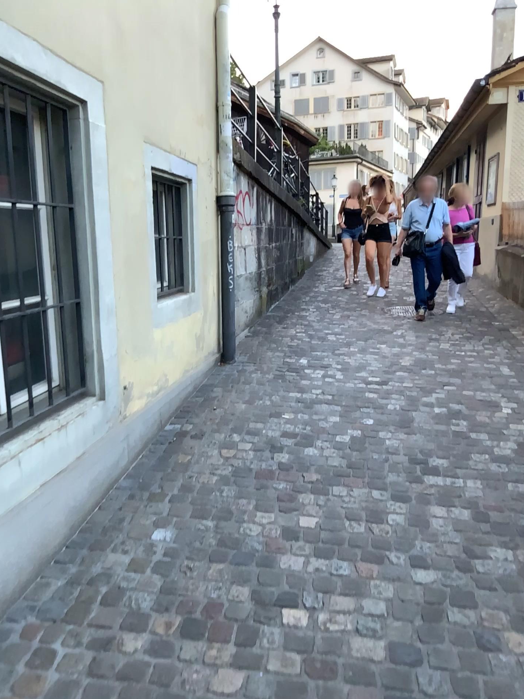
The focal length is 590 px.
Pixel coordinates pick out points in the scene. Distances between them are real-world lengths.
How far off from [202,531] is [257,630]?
0.62 m

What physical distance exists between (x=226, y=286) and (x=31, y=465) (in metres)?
2.92

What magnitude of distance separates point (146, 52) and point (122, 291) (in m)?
1.35

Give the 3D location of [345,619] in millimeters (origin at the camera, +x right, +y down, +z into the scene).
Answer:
(275, 892, 1949)

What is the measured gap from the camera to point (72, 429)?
2.50 meters

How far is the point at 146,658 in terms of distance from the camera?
177cm

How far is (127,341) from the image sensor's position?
305 cm

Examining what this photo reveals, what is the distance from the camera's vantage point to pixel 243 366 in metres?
4.81

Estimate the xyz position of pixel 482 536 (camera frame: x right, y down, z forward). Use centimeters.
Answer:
(91, 77, 242)

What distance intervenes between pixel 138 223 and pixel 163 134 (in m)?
0.69

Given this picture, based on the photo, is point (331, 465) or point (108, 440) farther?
point (331, 465)

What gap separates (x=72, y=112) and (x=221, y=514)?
187 cm

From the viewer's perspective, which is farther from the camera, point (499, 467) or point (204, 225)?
point (204, 225)

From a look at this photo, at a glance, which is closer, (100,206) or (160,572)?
(160,572)

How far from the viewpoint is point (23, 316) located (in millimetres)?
2458

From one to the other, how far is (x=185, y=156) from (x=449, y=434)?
2.46 meters

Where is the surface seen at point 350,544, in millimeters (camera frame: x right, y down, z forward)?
(355, 783, 2357)

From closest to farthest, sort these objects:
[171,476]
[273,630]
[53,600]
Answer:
[273,630], [53,600], [171,476]

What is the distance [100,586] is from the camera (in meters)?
2.11

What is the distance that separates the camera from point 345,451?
3.23 meters

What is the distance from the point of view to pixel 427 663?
1.77 m

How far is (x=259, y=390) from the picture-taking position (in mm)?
4219

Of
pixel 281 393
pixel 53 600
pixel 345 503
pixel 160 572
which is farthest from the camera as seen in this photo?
pixel 281 393
